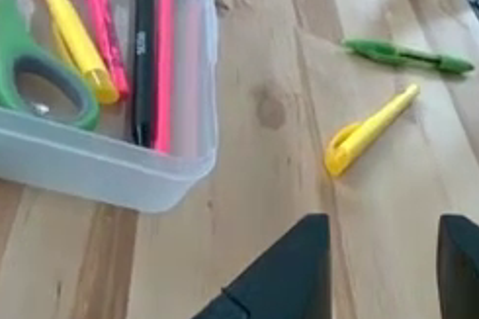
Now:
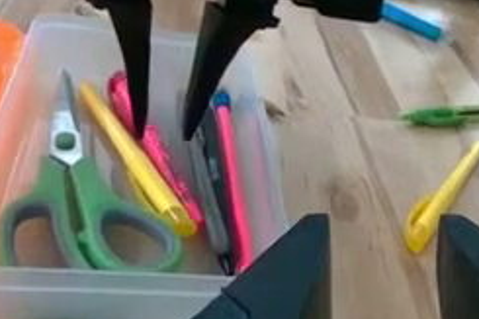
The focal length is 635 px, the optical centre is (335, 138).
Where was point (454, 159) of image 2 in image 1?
[387, 96]
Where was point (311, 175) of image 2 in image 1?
[244, 74]
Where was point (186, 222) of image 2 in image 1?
[109, 88]
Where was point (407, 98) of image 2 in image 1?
[353, 26]
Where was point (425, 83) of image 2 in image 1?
[373, 16]
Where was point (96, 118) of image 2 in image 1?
out of view
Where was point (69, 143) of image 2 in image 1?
out of view
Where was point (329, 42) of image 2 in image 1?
out of view
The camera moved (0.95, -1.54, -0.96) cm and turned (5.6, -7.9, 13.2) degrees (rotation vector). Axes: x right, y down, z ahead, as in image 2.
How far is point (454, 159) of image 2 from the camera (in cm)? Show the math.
In image 1: (387, 96)
Lens distortion: small
Corrected for the turn = (387, 96) rotated by (-5.6, 7.9, -13.2) degrees = (472, 136)
Parallax in y = 136 - 159 = -23 px
Pixels from centre = 136 - 138 = -2 px
Depth = (focal length × move down - pixels from centre × move ahead) / parallax = (635 × (-1.54) - (-2) × (-0.96)) / (-23) = (-977.9 - 1.92) / (-23) = -979.82 / (-23) = 42.6 cm
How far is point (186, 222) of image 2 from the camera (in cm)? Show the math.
In image 1: (109, 88)
Lens distortion: small
Corrected for the turn = (109, 88) rotated by (-5.6, 7.9, -13.2) degrees = (205, 192)
Parallax in y = 192 - 222 = -30 px
Pixels from centre = 192 - 138 = 54 px
Depth = (focal length × move down - pixels from centre × move ahead) / parallax = (635 × (-1.54) - 54 × (-0.96)) / (-30) = (-977.9 - (-51.84)) / (-30) = -926.06 / (-30) = 30.9 cm
